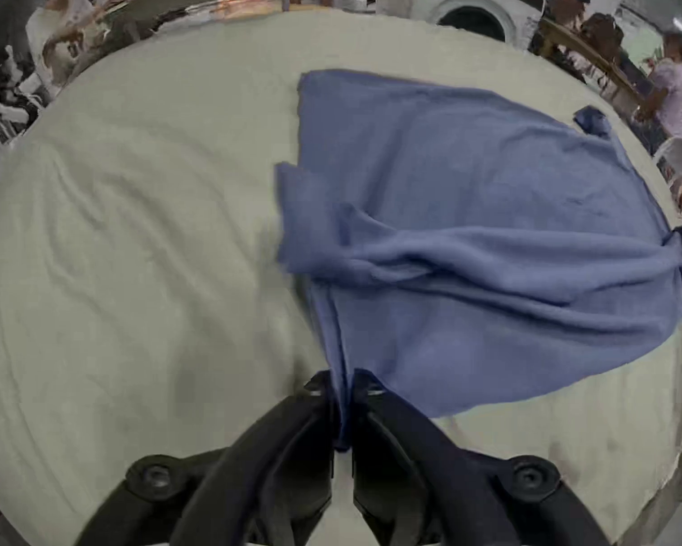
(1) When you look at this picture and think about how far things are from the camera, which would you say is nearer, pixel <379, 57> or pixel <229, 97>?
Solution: pixel <229, 97>
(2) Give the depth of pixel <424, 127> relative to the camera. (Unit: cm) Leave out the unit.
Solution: 20.6
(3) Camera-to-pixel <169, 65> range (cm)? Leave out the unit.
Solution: 28.5
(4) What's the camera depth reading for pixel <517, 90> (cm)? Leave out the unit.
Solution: 31.7
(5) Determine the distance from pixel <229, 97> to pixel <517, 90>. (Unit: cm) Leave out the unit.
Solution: 48.4
